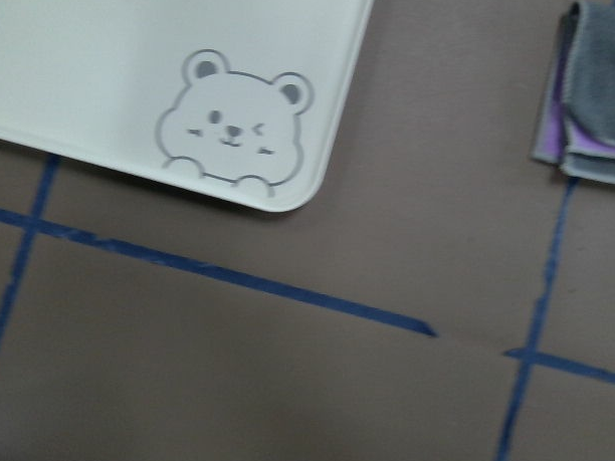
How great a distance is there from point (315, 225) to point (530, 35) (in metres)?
0.234

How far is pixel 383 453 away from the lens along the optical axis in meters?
0.356

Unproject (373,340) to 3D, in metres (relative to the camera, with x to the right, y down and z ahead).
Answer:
(0.051, 0.085, 0.359)

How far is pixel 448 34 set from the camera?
37.2 centimetres

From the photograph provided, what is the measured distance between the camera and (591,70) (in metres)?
0.361

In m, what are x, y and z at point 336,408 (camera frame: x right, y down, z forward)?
(0.022, 0.136, 0.356)

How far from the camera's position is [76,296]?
0.352 metres

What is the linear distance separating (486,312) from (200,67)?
11.60 inches

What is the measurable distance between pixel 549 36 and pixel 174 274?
0.356m

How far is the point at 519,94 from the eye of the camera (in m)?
0.372

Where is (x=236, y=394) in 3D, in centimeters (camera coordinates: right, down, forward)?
(-5.4, 12.4, 35.4)

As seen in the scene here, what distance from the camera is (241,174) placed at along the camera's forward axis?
0.359 meters

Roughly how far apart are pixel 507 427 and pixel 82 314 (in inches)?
13.24

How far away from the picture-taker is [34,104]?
1.168 feet

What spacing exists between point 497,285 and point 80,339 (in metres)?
0.322

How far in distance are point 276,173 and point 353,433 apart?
8.18 inches

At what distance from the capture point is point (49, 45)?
359 millimetres

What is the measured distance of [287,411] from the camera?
0.355 m
